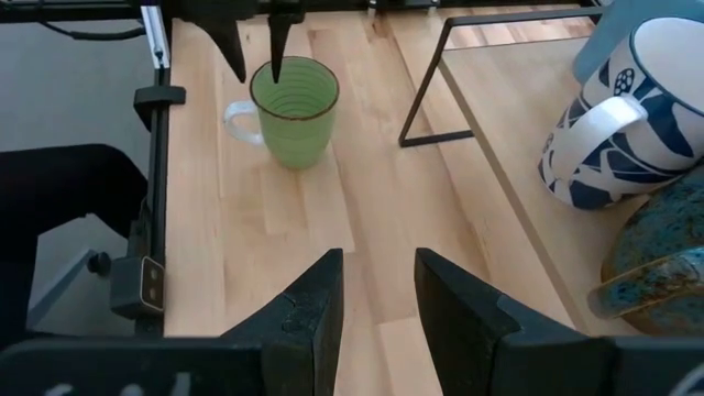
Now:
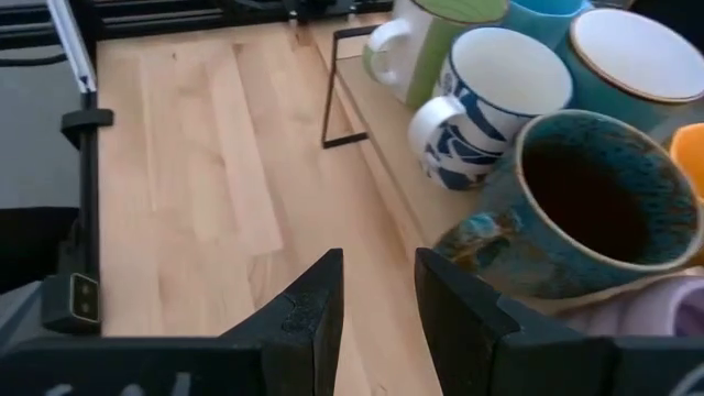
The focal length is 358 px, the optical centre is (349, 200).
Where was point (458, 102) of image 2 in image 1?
[638, 105]
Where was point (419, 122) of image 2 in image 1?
[584, 127]
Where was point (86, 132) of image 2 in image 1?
[158, 109]
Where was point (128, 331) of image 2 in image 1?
[189, 322]
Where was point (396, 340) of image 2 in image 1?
hidden
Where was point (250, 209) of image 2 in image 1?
[321, 205]
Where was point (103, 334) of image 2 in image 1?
[166, 324]
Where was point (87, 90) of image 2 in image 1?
[161, 66]
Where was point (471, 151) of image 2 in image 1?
[633, 166]
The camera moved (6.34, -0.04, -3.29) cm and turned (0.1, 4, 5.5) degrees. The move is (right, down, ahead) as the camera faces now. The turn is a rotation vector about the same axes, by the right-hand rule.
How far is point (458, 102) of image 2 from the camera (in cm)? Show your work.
Match in image 1: (638, 105)
Lens distortion: small
Without the rotation = (638, 105) rotated by (-0.1, -4, -5.5) degrees = (589, 86)
Parallax in x = 589 − 458 = 131 px
Pixels from centre = 589 − 349 = 240 px
Depth = (focal length × move right − pixels from centre × move ahead) ÷ parallax = (358 × 6.34 − 240 × (-3.29)) ÷ 131 = (2269.72 − (-789.6)) ÷ 131 = 3059.32 ÷ 131 = 23.4 cm
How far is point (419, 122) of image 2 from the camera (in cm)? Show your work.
Match in image 1: (584, 127)
Lens distortion: small
Without the rotation = (584, 127) rotated by (-0.1, -4, -5.5) degrees = (542, 111)
Parallax in x = 542 − 419 = 123 px
Pixels from centre = 542 − 349 = 193 px
Depth = (focal length × move right − pixels from centre × move ahead) ÷ parallax = (358 × 6.34 − 193 × (-3.29)) ÷ 123 = (2269.72 − (-634.97)) ÷ 123 = 2904.69 ÷ 123 = 23.6 cm
